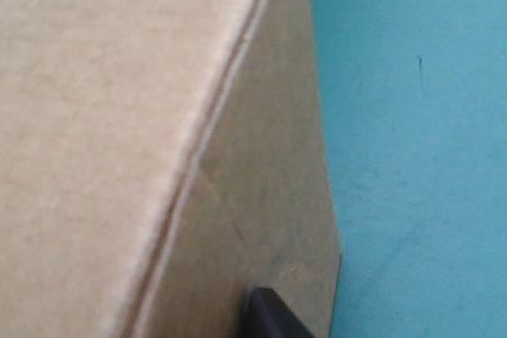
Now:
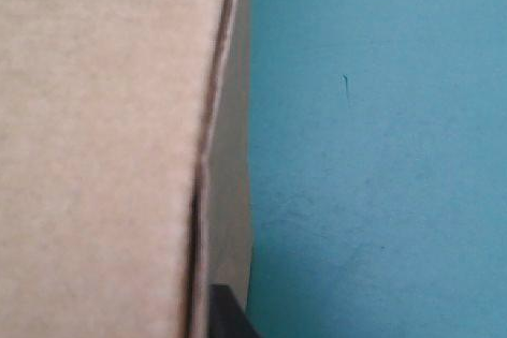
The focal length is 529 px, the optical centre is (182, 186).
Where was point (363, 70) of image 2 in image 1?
[438, 52]
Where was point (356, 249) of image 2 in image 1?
[418, 222]
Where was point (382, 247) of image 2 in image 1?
[446, 222]
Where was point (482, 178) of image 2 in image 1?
out of view
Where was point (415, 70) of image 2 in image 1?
[491, 54]
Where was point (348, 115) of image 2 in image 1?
[419, 94]
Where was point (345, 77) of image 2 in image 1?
[419, 58]
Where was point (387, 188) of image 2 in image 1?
[454, 165]
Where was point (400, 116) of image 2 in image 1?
[473, 97]
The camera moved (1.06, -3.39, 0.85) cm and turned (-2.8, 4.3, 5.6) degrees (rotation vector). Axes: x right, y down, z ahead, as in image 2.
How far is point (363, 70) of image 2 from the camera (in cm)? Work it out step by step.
Same point in image 1: (438, 52)
Lens distortion: small
Corrected for the turn = (438, 52) rotated by (2.8, -4.3, -5.6) degrees = (379, 7)
Disparity in y = 7 - 70 = -63 px
Pixels from centre = 7 - 186 = -179 px
Depth = (focal length × move down - pixels from centre × move ahead) / disparity = (529 × (-3.39) - (-179) × 0.85) / (-63) = (-1793.31 - (-152.15)) / (-63) = -1641.16 / (-63) = 26.1 cm
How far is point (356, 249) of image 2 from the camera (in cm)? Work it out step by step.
Same point in image 1: (418, 222)
Lens distortion: small
Corrected for the turn = (418, 222) rotated by (2.8, -4.3, -5.6) degrees = (373, 175)
Disparity in y = 175 - 249 = -74 px
Pixels from centre = 175 - 186 = -11 px
Depth = (focal length × move down - pixels from centre × move ahead) / disparity = (529 × (-3.39) - (-11) × 0.85) / (-74) = (-1793.31 - (-9.35)) / (-74) = -1783.96 / (-74) = 24.1 cm
